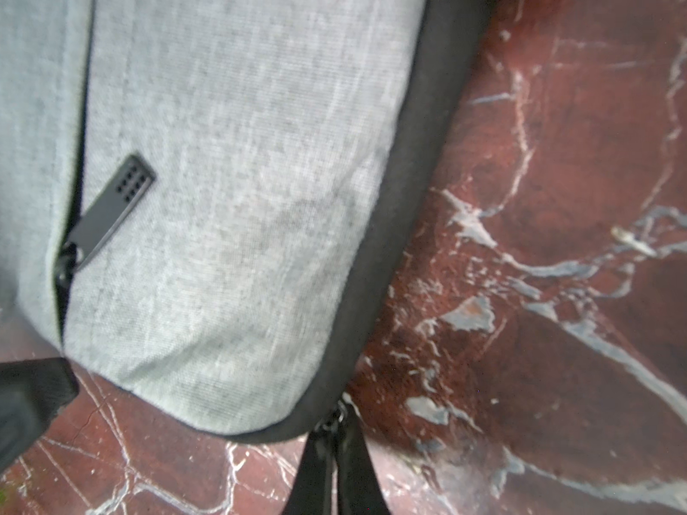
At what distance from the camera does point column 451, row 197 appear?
8.2 centimeters
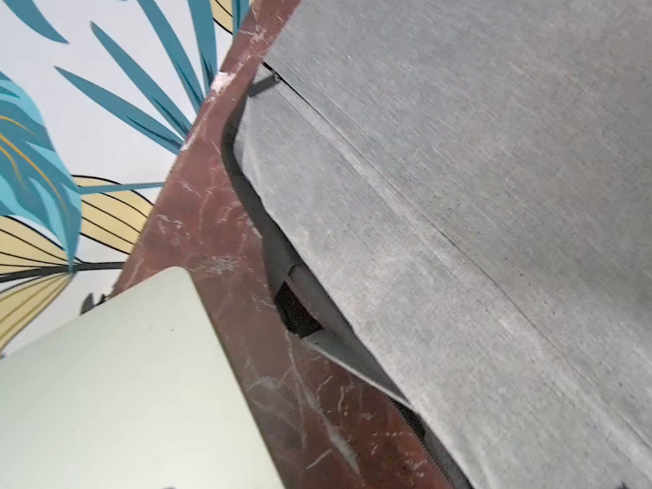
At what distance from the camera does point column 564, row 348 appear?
15.9 centimeters
